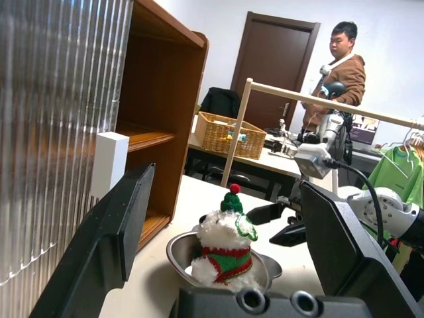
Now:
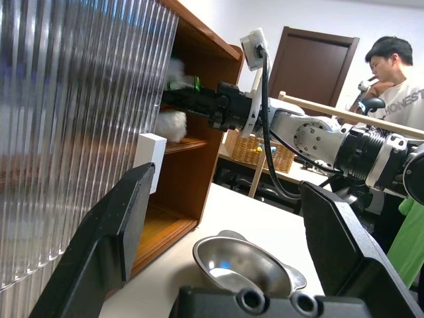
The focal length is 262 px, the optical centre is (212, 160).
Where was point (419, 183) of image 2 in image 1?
moved
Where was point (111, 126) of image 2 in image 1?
[62, 128]
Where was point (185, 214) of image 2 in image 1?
[157, 211]
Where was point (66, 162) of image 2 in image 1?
[8, 173]
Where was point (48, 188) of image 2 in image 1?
out of view
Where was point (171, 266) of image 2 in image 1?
[145, 267]
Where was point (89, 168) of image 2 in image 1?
[39, 177]
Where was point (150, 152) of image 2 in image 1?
[110, 153]
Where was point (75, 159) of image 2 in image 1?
[20, 168]
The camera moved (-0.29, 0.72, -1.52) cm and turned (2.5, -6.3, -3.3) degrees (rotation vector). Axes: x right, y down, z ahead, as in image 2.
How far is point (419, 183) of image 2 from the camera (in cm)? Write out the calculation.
Same point in image 1: it moved, so can't triangulate
Depth by eye: about 25.7 cm
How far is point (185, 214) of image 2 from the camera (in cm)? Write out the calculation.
Same point in image 1: (157, 211)
Lens distortion: small
Corrected for the turn = (157, 211) rotated by (-2.5, 6.3, 3.3) degrees = (183, 220)
Parallax in y = 220 - 214 = 6 px, too small to triangulate
Depth by eye: about 50.5 cm
